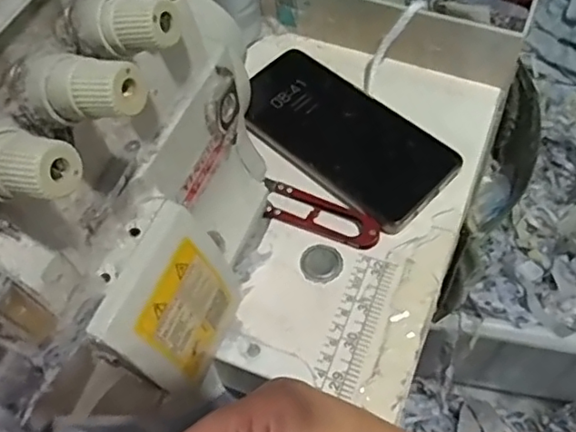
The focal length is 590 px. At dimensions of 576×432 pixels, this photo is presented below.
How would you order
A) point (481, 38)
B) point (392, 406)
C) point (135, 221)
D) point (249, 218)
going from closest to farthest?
point (135, 221), point (392, 406), point (249, 218), point (481, 38)

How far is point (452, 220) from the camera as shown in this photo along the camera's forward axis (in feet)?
1.28

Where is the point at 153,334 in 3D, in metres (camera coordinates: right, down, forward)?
(-0.059, 0.053, 0.265)

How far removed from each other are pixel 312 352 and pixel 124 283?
13.4cm

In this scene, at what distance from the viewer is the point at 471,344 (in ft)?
2.72

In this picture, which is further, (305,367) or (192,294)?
(305,367)

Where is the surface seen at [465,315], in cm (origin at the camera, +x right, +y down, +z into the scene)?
(24.6, 13.8, 80.6)

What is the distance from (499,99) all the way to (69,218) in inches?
13.50

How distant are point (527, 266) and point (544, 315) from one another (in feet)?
0.24

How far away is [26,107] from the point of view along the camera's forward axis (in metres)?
0.19

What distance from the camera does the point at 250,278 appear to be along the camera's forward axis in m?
0.37

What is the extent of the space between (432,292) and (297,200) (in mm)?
108

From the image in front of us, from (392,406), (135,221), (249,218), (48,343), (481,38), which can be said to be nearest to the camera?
(48,343)

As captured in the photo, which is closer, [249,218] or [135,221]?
[135,221]

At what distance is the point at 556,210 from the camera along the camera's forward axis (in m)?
0.93

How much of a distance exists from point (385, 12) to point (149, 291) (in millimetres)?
289

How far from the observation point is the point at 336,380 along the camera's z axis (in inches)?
13.19

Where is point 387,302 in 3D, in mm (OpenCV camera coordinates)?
(61, 53, 359)

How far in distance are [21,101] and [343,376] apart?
0.742ft

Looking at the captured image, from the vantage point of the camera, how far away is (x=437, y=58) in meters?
0.45

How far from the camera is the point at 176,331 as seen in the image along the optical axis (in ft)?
0.91

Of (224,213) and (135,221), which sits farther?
(224,213)

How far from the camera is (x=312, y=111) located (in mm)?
425
